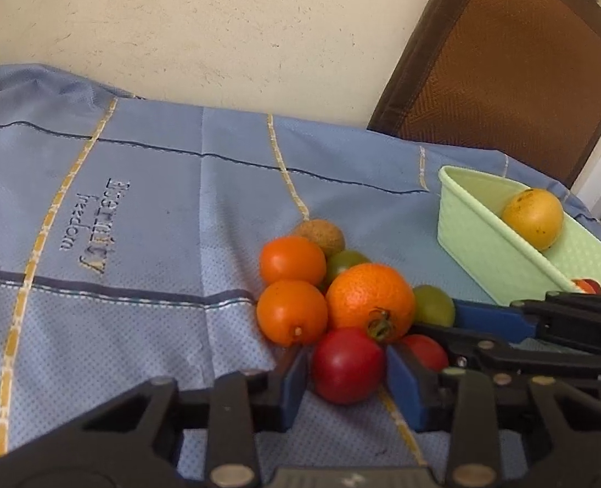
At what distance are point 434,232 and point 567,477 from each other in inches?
11.09

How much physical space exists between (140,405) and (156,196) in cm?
17.3

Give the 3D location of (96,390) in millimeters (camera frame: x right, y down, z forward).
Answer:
(-74, 50, 126)

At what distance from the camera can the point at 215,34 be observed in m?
0.34

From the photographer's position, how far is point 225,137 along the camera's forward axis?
34.9 cm

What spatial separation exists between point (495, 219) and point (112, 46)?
1.169ft

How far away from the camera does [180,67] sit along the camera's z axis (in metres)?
0.35

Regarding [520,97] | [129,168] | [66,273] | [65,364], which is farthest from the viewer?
[520,97]

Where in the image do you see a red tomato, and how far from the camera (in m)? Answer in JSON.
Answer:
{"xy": [347, 366], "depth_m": 0.140}

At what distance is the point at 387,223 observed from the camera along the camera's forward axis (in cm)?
29.9

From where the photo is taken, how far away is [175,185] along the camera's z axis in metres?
0.25

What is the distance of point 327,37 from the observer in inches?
14.32

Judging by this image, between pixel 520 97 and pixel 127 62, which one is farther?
pixel 520 97

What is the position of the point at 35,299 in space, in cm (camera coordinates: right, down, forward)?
(-11.2, 2.1, 14.5)

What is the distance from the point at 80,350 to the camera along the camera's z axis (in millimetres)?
136

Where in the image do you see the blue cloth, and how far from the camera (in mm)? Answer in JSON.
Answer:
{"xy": [96, 321], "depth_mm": 150}

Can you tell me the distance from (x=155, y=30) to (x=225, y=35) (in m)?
0.07

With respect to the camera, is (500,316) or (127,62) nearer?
(500,316)

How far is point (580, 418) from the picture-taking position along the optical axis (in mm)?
68
